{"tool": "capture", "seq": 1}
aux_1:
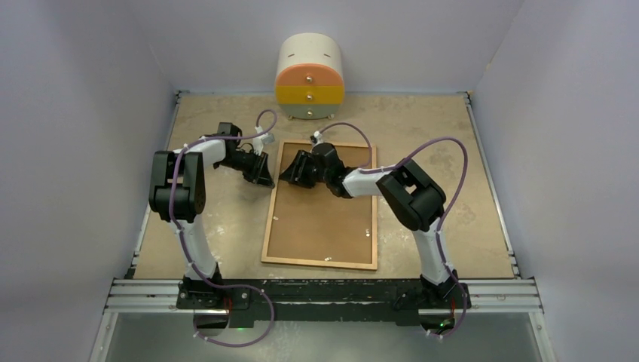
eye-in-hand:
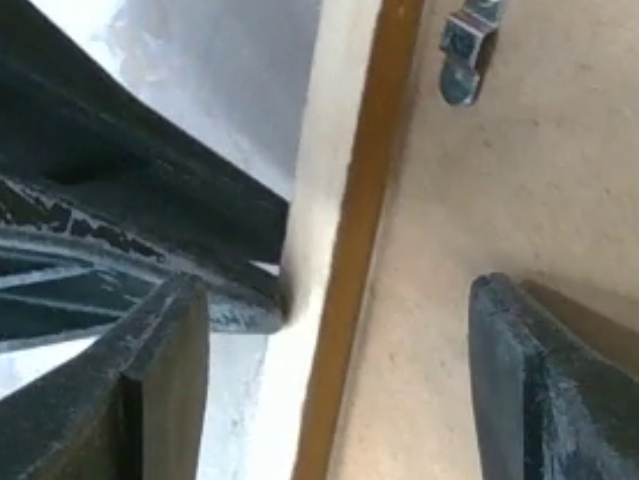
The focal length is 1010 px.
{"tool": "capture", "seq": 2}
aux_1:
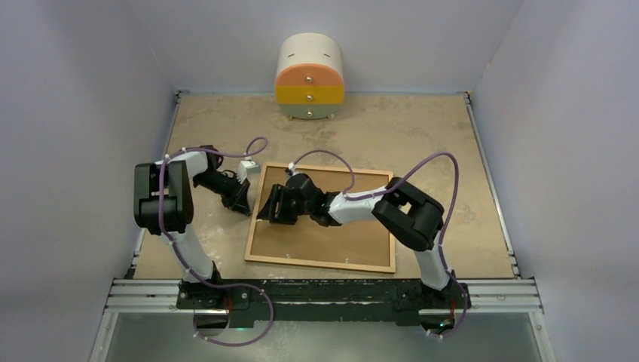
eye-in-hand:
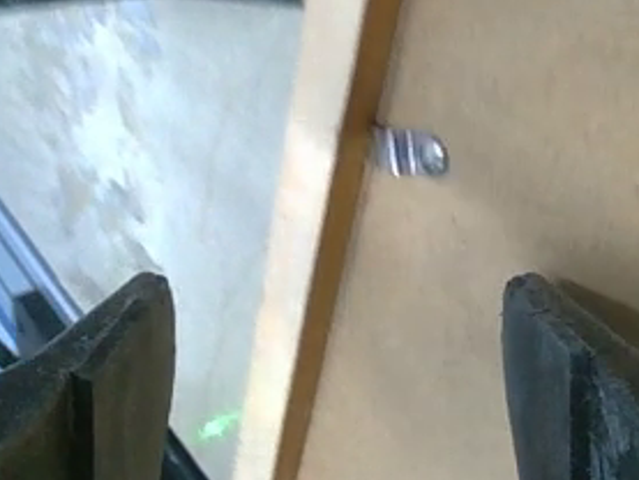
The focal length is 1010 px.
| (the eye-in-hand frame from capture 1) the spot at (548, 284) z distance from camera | 145 mm |
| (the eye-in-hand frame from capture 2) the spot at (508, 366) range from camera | 142 mm |
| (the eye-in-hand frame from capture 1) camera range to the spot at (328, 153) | 167 mm |
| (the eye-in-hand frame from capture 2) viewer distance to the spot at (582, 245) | 143 mm |
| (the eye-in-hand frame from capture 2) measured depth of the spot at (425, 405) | 189 mm |
